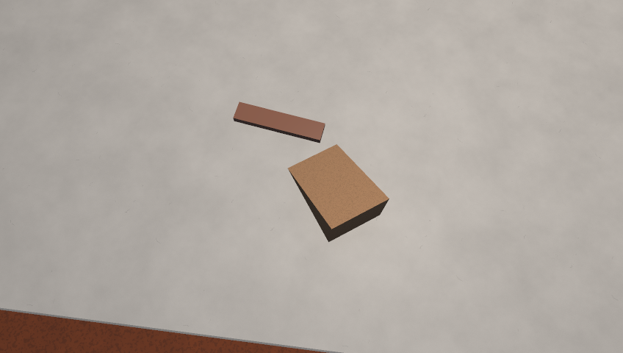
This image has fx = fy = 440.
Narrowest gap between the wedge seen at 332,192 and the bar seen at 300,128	1.2 cm
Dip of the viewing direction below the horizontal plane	69 deg
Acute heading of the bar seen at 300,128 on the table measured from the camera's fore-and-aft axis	77 deg
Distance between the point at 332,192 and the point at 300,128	11.0 cm
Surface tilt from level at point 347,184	31 deg
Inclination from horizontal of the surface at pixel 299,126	0 deg
